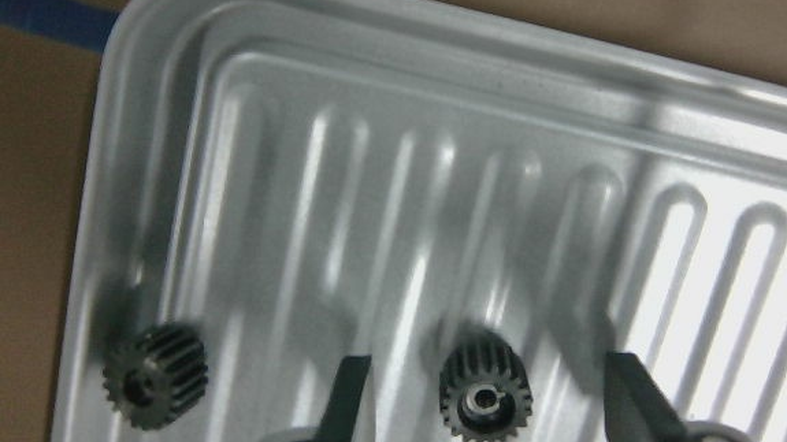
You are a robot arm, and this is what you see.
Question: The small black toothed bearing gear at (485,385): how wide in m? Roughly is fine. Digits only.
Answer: 0.02

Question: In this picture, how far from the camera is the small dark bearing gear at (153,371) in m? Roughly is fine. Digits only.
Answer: 0.14

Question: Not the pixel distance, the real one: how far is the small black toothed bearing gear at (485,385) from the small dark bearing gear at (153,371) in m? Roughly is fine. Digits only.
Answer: 0.08

